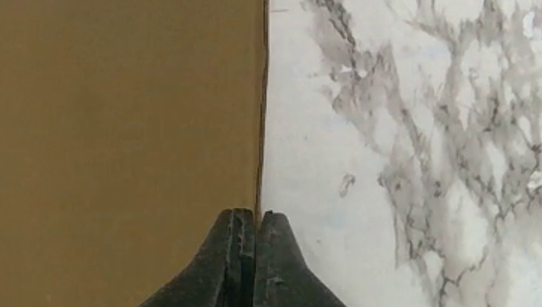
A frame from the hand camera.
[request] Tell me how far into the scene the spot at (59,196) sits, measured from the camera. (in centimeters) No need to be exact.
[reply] 23
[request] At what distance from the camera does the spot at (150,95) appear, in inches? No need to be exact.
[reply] 8
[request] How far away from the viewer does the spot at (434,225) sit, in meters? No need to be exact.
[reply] 0.34
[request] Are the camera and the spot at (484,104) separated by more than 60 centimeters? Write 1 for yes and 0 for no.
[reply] 0
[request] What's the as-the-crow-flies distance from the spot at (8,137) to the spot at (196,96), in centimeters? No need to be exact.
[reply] 11
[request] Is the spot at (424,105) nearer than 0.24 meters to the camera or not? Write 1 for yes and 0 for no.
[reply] 0
